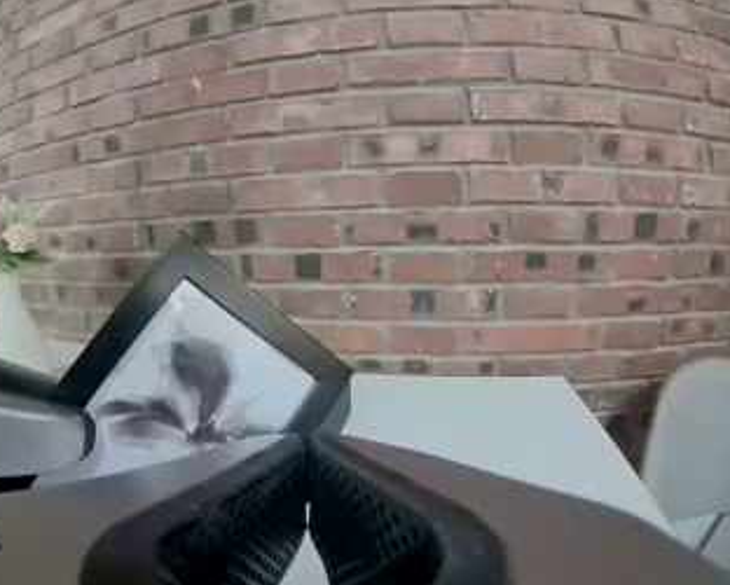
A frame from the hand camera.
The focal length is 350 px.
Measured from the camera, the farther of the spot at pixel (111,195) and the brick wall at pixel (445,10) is the spot at pixel (111,195).
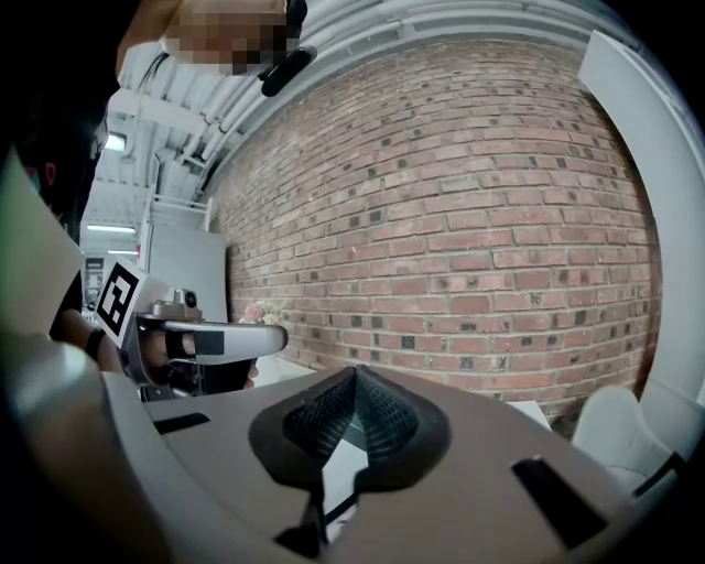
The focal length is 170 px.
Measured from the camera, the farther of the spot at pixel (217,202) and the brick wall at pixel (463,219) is the spot at pixel (217,202).
